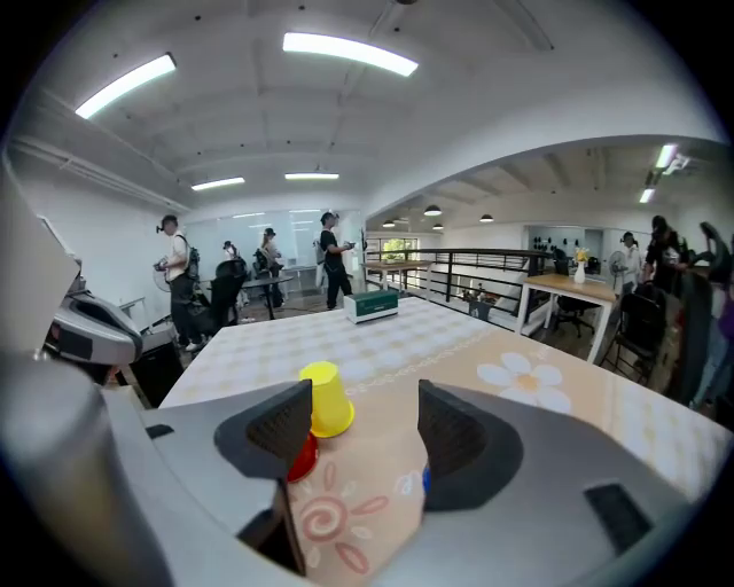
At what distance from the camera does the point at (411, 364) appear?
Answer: Somewhere near 12.4in.
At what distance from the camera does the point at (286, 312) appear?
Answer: Somewhere near 118.5in.
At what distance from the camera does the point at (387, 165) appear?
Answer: Somewhere near 133.7in.
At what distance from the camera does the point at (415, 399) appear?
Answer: Somewhere near 9.1in.
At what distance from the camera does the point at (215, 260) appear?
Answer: Somewhere near 140.3in.
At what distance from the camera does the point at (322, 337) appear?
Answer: Somewhere near 17.4in.
